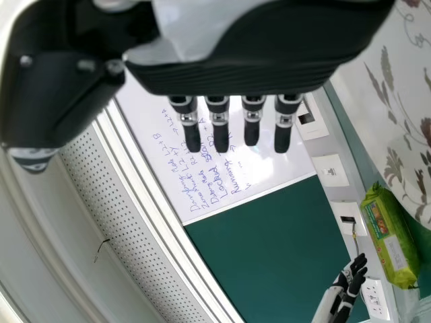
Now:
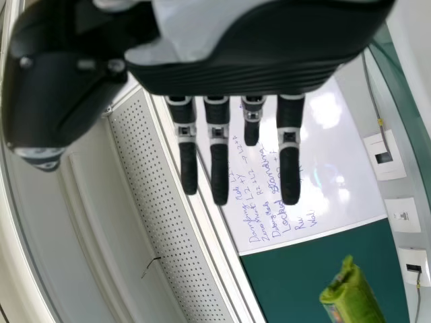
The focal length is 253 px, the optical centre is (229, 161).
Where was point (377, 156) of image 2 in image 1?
[300, 117]
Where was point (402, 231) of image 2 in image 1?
[331, 185]
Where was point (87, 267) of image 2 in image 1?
[40, 261]
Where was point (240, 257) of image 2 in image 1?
[184, 227]
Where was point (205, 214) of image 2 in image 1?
[144, 190]
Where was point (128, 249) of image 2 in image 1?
[76, 236]
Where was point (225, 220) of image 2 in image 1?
[164, 193]
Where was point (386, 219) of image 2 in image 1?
[316, 176]
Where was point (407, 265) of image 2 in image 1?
[342, 217]
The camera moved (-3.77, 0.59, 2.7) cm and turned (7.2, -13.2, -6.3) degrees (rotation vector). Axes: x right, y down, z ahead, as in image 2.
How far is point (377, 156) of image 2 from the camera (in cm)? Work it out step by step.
Match in image 1: (300, 117)
Lens distortion: too large to triangulate
Estimated depth ≈ 71.3 cm
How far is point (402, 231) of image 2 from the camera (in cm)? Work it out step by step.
Match in image 1: (331, 185)
Lens distortion: too large to triangulate
Estimated depth ≈ 67.4 cm
